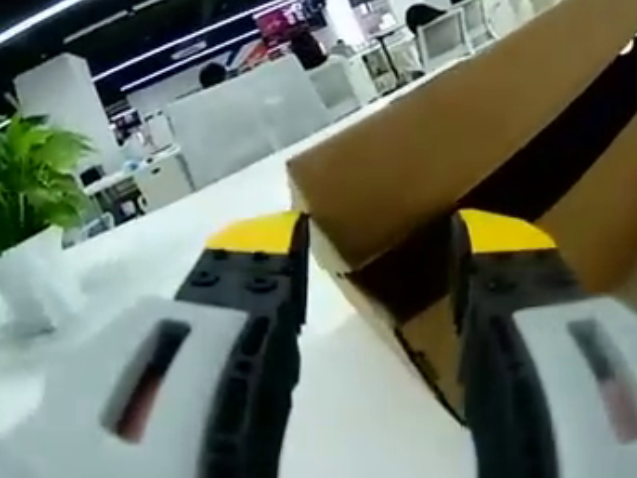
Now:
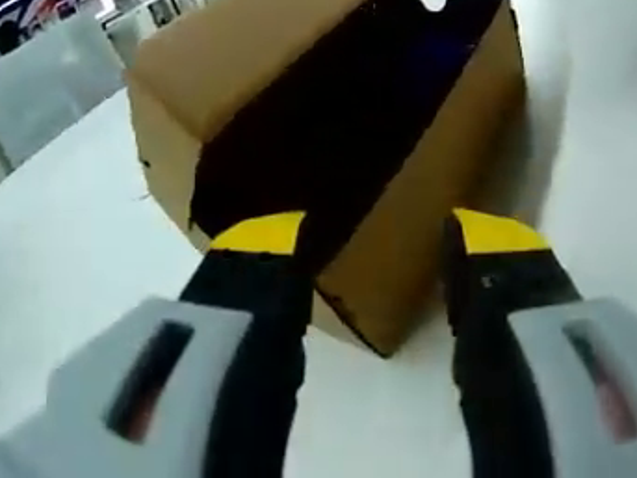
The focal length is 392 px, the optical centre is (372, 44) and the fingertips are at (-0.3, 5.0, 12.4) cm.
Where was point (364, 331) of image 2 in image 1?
[443, 385]
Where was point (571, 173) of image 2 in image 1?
out of view
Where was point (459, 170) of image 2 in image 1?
[618, 228]
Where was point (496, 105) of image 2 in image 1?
out of view
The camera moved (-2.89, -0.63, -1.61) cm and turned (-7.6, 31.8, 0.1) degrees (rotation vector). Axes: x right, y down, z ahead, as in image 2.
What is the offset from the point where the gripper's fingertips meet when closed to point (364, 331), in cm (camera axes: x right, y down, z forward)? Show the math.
In image 1: (443, 385)
Lens distortion: too large to triangulate
Depth by eye ≈ 14.8 cm
Right of the camera ≈ -0.3 cm
Down from the camera ≈ 13.5 cm
From the fingertips = (right, down, depth) − fingertips = (-0.3, 13.5, 14.8) − (-0.3, 5.0, 12.4) = (0.0, 8.5, 2.4) cm
Is that point where the fingertips would close? no
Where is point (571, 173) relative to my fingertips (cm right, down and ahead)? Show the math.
In image 1: out of view, so can't triangulate
Depth by eye ≈ 23.9 cm
Right of the camera ≈ 14.0 cm
Down from the camera ≈ 9.0 cm
From the fingertips = (right, down, depth) − fingertips = (14.0, 9.0, 23.9) − (-0.3, 5.0, 12.4) = (14.3, 4.0, 11.5) cm
Is that point where the fingertips would close? no
